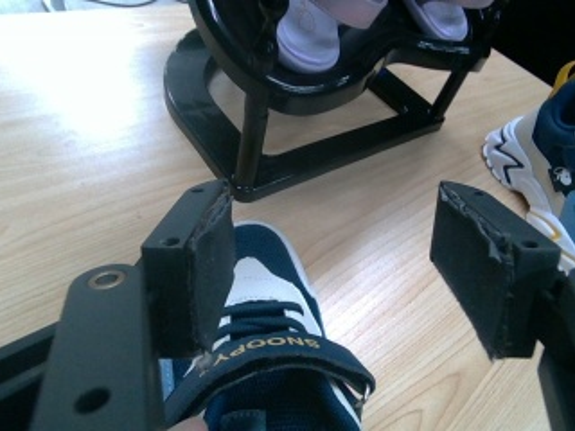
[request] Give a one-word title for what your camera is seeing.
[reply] Shoes
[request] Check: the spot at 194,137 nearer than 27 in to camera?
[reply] yes
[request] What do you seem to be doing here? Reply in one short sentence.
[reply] I seem to be reaching for a shoe, perhaps to put it on the rack.
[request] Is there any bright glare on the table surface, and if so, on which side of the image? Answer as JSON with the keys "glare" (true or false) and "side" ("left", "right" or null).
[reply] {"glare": true, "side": "left"}
